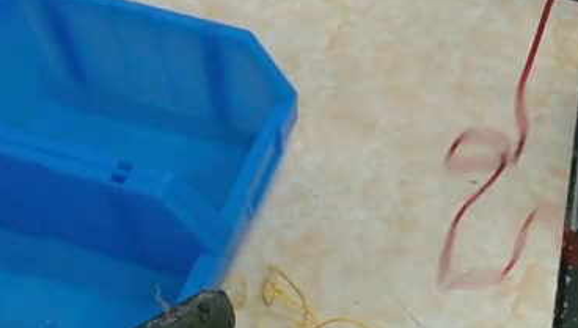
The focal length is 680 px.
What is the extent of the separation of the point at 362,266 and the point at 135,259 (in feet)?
0.572

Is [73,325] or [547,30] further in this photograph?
[547,30]

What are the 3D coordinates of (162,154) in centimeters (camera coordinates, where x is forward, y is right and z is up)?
(62.1, -10.5, 0.7)

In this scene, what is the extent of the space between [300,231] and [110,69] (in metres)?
0.220

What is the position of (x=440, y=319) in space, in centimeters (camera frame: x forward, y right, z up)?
(51.5, 11.8, -12.2)

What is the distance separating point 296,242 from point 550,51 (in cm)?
34.6

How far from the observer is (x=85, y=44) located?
619 mm

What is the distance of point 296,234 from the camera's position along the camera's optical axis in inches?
22.36

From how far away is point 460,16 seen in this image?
720 millimetres

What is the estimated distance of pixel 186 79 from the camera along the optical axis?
1.990ft

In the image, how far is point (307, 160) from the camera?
61.4cm

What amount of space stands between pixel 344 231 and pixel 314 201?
0.039 meters

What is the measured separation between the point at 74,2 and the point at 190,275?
9.62 inches

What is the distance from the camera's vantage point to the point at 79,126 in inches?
25.35

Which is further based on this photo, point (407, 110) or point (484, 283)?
point (407, 110)

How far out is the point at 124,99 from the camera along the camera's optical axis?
0.656 metres

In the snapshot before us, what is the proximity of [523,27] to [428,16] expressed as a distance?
103mm

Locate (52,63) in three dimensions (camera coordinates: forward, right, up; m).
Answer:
(0.648, -0.200, 0.085)

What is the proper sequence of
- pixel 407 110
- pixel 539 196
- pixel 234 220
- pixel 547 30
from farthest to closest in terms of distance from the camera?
pixel 547 30 → pixel 407 110 → pixel 539 196 → pixel 234 220

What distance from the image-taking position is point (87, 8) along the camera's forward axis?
583mm

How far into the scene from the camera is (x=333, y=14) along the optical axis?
724 mm

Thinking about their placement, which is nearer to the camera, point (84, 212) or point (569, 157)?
point (84, 212)

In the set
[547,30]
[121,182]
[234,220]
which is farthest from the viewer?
[547,30]
